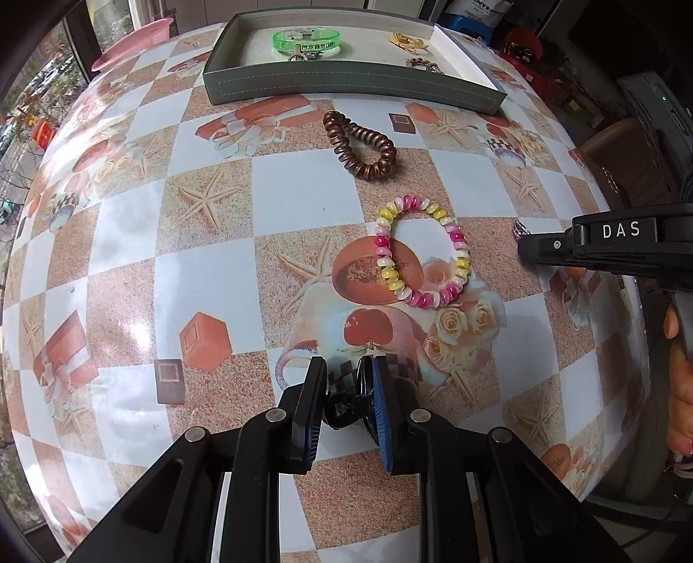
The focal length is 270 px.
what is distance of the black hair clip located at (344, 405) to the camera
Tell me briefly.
I'd say 117 mm.
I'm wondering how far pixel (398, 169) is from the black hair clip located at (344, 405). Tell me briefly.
155 mm
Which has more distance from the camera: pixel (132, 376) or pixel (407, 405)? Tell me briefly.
It would be pixel (132, 376).
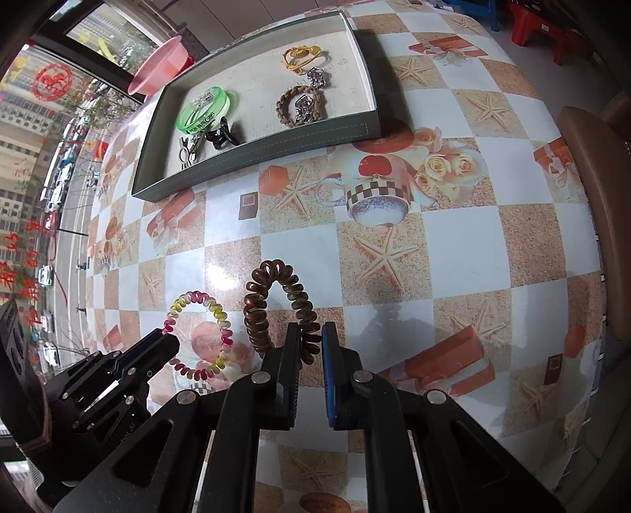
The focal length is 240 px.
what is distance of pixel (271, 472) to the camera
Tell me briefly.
I'd say 180 mm.
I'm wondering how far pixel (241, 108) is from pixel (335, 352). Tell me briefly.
270 mm
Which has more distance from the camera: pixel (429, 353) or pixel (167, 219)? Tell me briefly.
It would be pixel (167, 219).
